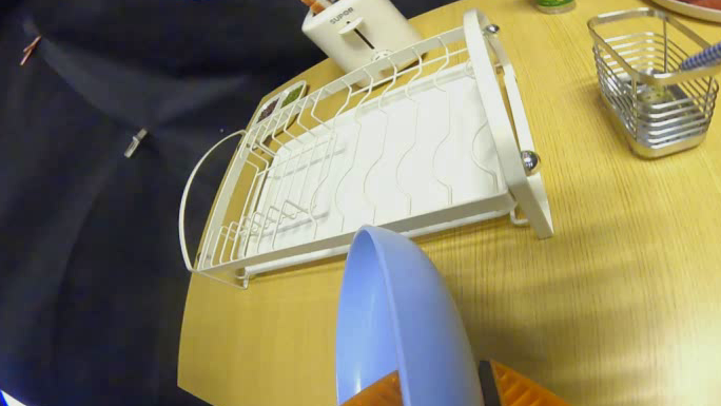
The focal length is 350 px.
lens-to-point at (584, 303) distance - 7.0 inches
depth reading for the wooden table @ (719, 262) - 4.9 inches
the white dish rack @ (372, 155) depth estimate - 15.4 inches
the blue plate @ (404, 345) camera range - 3.6 inches
